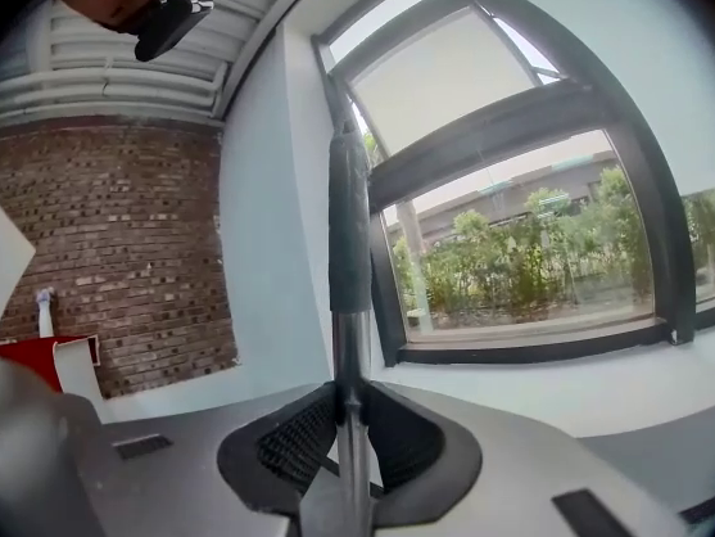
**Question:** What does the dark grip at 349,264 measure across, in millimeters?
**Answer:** 22 millimeters

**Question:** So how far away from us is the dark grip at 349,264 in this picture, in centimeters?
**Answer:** 10.3 centimeters

